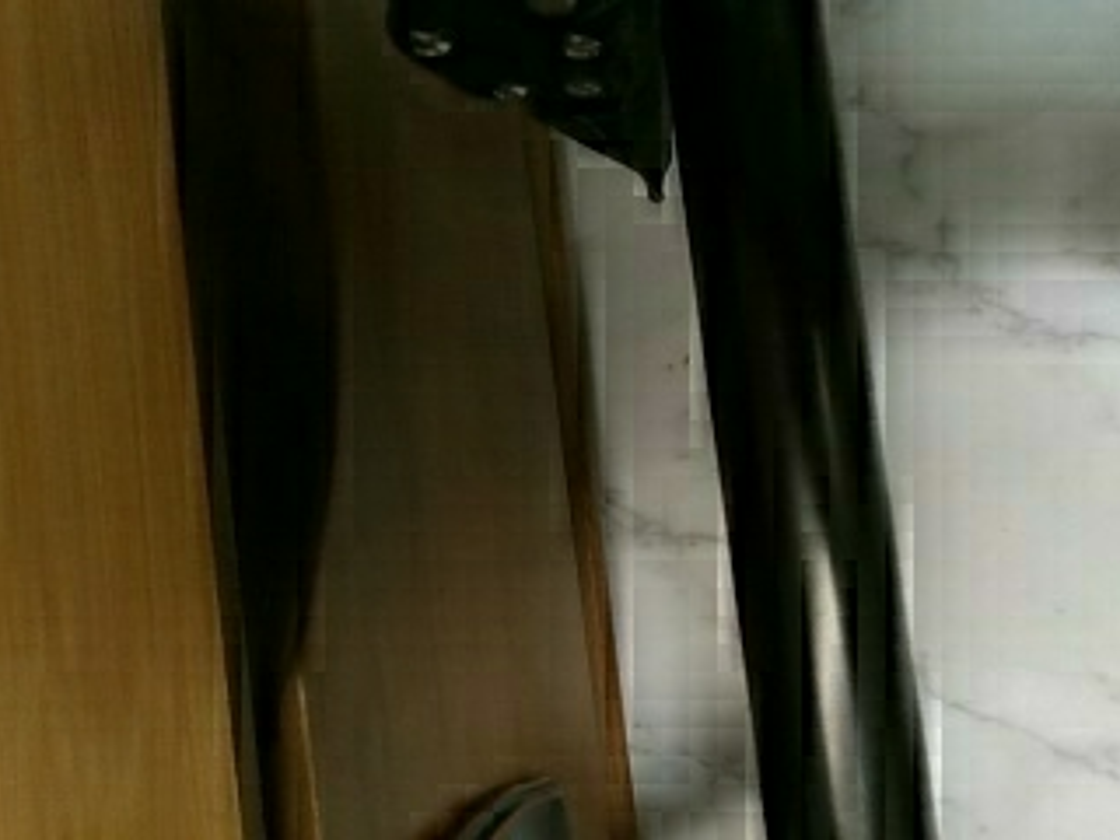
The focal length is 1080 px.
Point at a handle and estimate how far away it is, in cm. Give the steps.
Position in the image: (785, 456)
Edge pixels: (716, 430), (872, 410)
Apparent size = √((872 - 716)² + (430 - 410)²) = 157 px
True size ≈ 2.0 cm
Depth = focal length × true size / apparent size = 1080 × 2.0 / 157 = 13.8 cm
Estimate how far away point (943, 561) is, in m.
0.210
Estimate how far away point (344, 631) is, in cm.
11.8
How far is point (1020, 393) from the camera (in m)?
0.208
